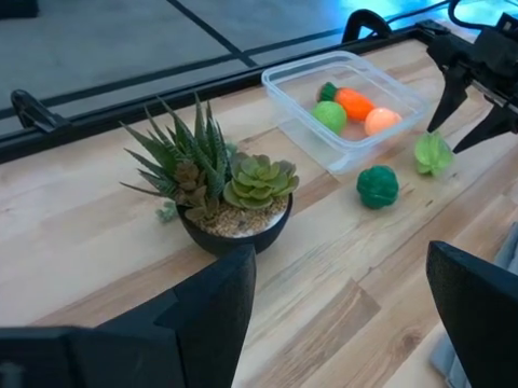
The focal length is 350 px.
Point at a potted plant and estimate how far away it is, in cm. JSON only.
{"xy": [229, 188], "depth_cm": 29.3}
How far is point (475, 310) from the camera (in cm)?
7.9
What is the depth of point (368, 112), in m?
0.492
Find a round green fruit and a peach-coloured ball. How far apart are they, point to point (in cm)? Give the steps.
Round green fruit: at (377, 181), depth ≈ 38.2 cm
Peach-coloured ball: at (382, 118), depth ≈ 45.3 cm
Offset across the image ≈ 8.8 cm
Depth offset = 45.3 - 38.2 = 7.1 cm
Distance = √(offset across the image² + depth offset²) = √(8.8² + 7.1²) = 11.3 cm
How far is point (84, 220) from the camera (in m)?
0.333
